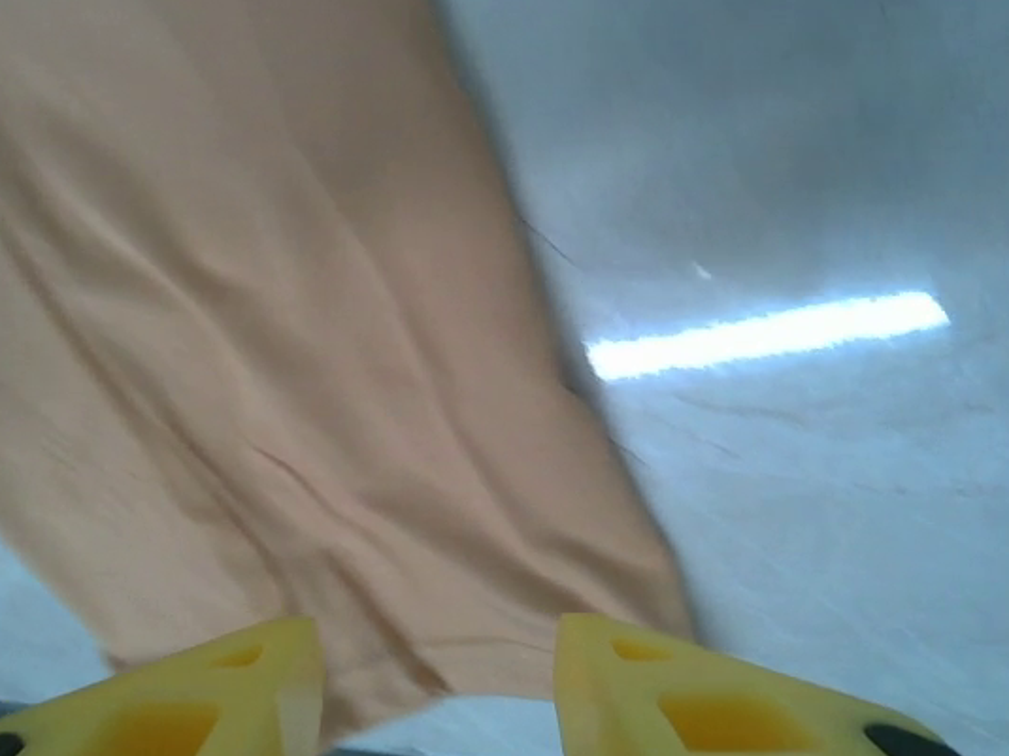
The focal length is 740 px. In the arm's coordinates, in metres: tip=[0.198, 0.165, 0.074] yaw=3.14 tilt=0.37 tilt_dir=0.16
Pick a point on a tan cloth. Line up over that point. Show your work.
Tan cloth: at (181, 268)
Going straight down, the gripper lands at: (552, 392)
Error right in the picture ≈ -0.085 m
Error up in the picture ≈ 0.016 m
Picture right, in the arm's axes = (cos(yaw), sin(yaw)) = (cos(3.14), sin(3.14)) = (-1.000, 0.002)
Picture up, in the arm's axes = (-sin(yaw), cos(yaw)) = (-0.002, -1.000)
Move = error right × picture right + error up × picture up = -0.085 × (-1.000, 0.002) + 0.016 × (-0.002, -1.000) = (0.085, -0.016) m
Target = tip + move = (0.198, 0.165) + (0.085, -0.016) = (0.283, 0.149) m
Length of the move = √(0.085² + (-0.016)²) = 0.086 m
Lined up to begin with (within 0.02 m)? 0.086 ≥ 0.02, so no
